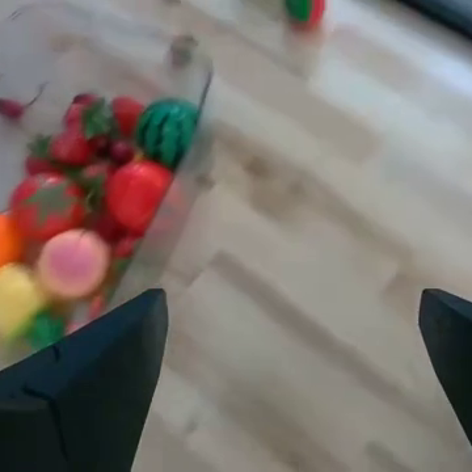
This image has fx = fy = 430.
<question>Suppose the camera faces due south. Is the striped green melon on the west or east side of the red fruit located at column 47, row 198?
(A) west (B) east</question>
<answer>A</answer>
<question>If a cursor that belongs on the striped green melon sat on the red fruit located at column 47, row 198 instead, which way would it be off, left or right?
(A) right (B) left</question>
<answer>B</answer>
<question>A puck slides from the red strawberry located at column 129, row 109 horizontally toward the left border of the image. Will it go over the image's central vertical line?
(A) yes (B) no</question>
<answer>B</answer>
